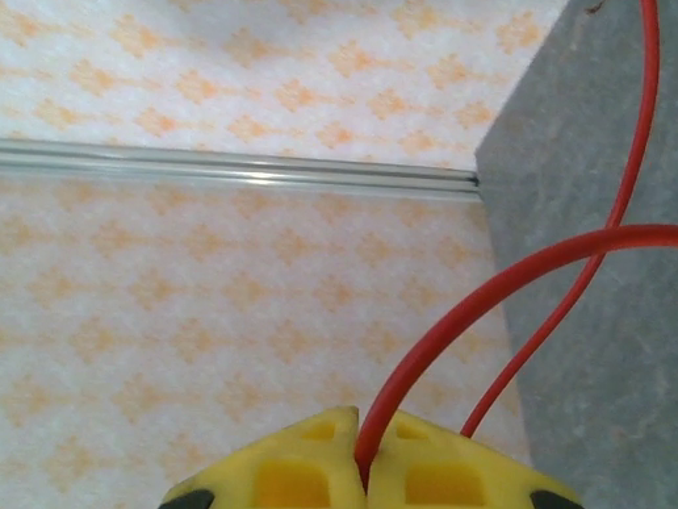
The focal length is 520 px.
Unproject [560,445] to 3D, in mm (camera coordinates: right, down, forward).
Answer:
(234, 201, 531)

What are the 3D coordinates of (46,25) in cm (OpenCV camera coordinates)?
(-31.6, -24.8, 56.6)

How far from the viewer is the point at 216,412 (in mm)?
645

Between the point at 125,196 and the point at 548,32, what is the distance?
60.3cm

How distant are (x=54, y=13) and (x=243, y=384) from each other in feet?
1.545

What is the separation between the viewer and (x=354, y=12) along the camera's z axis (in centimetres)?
55.5

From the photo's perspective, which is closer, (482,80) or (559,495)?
(559,495)

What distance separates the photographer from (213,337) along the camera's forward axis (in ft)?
2.246

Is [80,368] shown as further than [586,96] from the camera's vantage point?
Yes

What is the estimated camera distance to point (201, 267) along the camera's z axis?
724 millimetres

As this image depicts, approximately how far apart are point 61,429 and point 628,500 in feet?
1.969

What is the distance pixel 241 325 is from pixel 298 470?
640mm

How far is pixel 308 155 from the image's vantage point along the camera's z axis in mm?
786

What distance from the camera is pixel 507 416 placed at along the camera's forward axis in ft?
2.256

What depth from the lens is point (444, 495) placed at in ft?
0.238

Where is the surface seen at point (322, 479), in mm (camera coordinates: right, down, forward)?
(-2, 31, 72)

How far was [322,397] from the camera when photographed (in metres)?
0.670

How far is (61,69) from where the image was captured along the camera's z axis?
62.2cm

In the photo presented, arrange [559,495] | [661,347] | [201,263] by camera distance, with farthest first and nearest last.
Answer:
1. [201,263]
2. [661,347]
3. [559,495]

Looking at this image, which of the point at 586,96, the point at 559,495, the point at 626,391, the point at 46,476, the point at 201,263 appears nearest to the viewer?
the point at 559,495

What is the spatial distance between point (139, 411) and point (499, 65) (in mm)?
609

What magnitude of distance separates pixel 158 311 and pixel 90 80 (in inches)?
11.77
